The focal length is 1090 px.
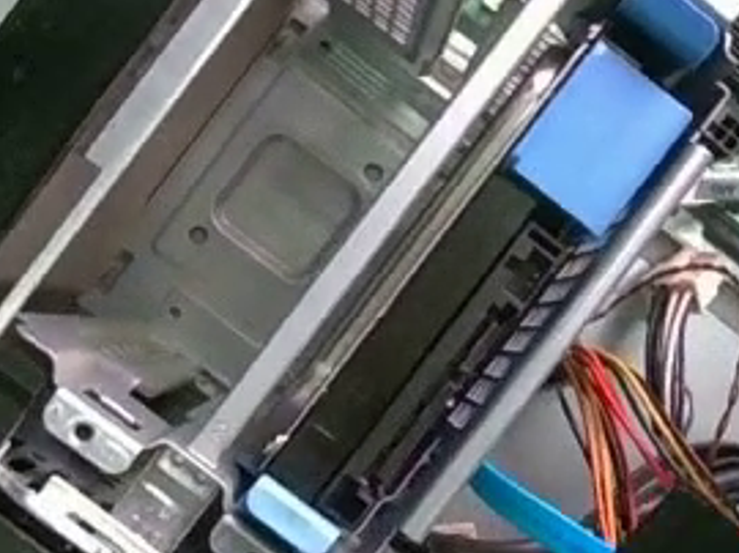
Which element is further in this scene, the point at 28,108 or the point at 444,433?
the point at 444,433

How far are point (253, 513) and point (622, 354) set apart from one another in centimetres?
18.9

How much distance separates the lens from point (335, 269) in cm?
19.0

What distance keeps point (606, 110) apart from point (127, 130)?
0.265ft

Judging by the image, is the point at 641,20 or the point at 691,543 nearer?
the point at 691,543

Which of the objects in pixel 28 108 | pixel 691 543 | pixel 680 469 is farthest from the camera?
pixel 680 469

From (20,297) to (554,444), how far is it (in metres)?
0.208

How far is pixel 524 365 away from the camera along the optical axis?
7.74 inches

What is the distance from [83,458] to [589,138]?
0.103m

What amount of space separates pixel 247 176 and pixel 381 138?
44mm

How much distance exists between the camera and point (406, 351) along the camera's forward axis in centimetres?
19.2

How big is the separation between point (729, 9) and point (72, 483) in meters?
0.136

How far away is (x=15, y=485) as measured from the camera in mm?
173

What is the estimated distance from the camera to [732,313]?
343mm

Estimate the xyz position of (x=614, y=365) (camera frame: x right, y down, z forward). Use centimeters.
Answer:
(6.5, 2.4, 28.9)

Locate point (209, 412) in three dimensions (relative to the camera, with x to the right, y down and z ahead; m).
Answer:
(-0.038, 0.032, 0.252)

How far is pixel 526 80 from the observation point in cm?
19.7

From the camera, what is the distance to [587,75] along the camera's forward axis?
0.189m

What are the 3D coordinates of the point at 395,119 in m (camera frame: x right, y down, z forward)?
(0.008, -0.048, 0.344)

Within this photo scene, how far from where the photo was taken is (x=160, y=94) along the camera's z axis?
17.7 centimetres

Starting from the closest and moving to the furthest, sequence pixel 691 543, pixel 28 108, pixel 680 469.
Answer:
pixel 691 543 → pixel 28 108 → pixel 680 469

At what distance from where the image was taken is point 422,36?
0.302m

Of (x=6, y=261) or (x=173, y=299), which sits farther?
(x=173, y=299)
